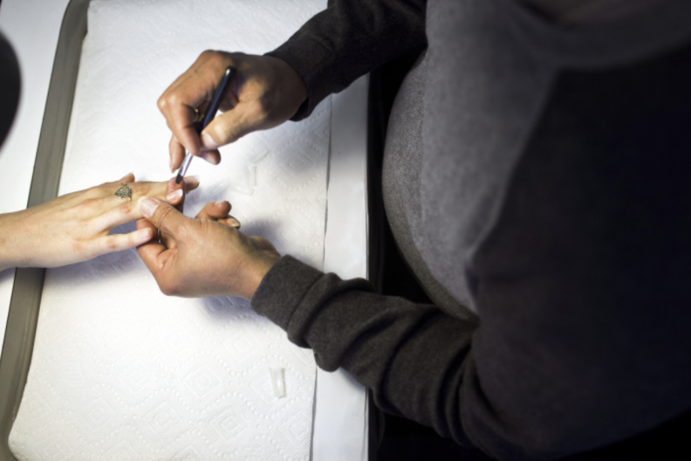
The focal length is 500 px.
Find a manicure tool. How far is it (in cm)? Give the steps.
Location: (208, 116)
Opposite edges: (175, 183), (232, 66)
Size in the image = √((232 − 175)² + (183 − 66)²) = 130 px
Actual size ≈ 12.5 cm
Distance from the camera = focal length × actual size / size in the image = 500 × 12.5 / 130 = 48.1 cm
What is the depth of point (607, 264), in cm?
29.5
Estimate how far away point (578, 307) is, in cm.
30.1
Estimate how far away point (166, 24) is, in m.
0.681
